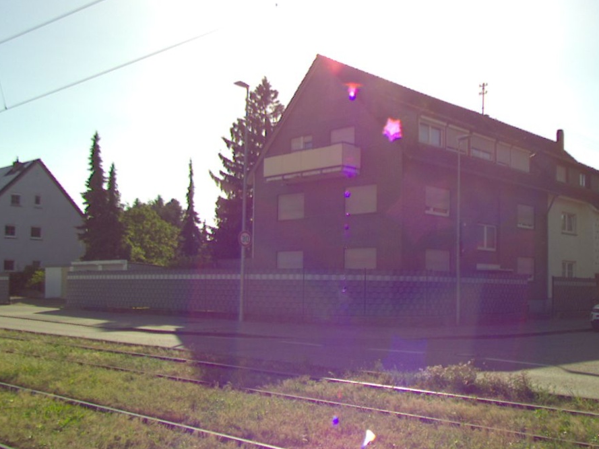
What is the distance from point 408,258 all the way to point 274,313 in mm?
6768

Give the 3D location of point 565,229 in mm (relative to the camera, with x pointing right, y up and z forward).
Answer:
(16458, -301, 40682)

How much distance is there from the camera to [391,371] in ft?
39.3

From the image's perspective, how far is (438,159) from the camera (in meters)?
29.6

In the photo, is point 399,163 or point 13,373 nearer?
point 13,373

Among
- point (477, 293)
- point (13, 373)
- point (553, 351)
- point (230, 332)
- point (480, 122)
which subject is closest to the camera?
point (13, 373)

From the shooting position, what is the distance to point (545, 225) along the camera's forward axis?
36657mm

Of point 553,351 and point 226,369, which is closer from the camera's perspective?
point 226,369

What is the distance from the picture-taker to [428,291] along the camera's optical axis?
2441 cm

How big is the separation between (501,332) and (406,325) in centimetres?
373

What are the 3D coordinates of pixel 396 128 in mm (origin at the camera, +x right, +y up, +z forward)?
(4323, 4107, 29824)

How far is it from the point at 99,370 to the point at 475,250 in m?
23.4

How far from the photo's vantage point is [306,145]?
107 ft

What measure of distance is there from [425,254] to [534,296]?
9992 mm

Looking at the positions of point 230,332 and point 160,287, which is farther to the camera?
point 160,287

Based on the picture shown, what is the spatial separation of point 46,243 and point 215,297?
3937 cm

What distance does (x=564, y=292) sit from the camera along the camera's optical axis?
104ft

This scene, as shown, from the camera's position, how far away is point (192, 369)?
11.5 m

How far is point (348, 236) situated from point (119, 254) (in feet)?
103

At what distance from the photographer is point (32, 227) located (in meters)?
60.0

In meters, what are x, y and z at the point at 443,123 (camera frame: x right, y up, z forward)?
(6.62, 4.49, 30.73)

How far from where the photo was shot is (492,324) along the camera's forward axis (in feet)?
88.2

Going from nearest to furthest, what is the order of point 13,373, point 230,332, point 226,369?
point 13,373 → point 226,369 → point 230,332
